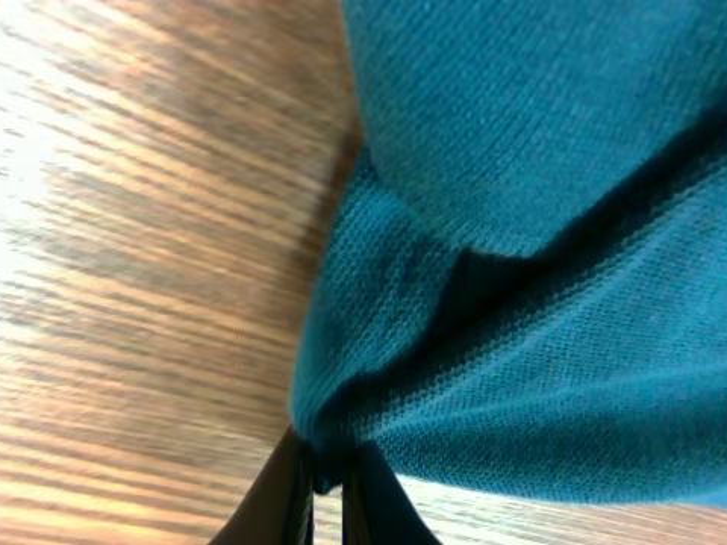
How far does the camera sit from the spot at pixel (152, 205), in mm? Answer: Approx. 65 millimetres
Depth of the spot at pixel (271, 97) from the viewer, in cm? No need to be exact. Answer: Approx. 6 centimetres
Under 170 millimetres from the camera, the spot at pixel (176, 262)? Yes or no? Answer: Yes
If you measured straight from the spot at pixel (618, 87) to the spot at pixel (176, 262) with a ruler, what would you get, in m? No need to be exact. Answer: Approx. 0.07 metres
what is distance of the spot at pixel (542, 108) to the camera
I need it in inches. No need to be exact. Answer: Approx. 3 inches
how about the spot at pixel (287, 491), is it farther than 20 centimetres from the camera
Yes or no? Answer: No
